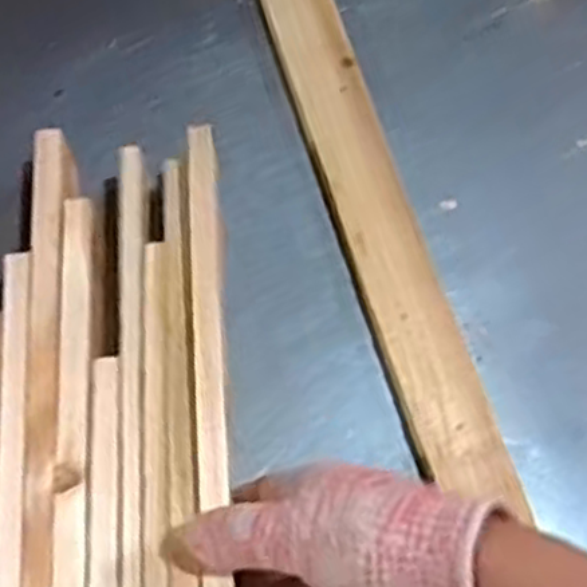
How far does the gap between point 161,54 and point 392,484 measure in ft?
1.279

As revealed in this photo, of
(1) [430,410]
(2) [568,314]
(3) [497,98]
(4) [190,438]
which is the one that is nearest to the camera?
(4) [190,438]

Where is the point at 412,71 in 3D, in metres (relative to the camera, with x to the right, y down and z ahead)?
(0.089, -0.166, 0.731)

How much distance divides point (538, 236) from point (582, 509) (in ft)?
0.605

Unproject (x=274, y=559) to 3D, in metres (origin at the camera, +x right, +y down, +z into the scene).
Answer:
(-0.009, 0.122, 0.455)

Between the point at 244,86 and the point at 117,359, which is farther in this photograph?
the point at 244,86

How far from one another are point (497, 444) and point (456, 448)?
0.025 meters

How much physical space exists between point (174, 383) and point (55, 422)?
0.222 ft

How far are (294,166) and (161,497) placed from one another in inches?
9.98

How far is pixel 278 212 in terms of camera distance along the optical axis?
25.96 inches

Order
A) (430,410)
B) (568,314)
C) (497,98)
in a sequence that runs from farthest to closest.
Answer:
(497,98) > (568,314) > (430,410)

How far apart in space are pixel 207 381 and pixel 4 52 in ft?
1.005

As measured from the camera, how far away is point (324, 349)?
62.6 cm

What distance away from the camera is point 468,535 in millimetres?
422

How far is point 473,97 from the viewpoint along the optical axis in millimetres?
718

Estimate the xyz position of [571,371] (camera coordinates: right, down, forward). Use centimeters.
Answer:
(17.8, 5.0, 63.2)

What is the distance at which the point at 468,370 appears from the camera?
599 mm

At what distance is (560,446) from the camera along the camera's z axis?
0.618 m

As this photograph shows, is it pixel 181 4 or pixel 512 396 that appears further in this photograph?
pixel 181 4

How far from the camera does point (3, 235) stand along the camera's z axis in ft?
2.066

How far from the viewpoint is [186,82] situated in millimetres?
694

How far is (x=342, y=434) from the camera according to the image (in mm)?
599
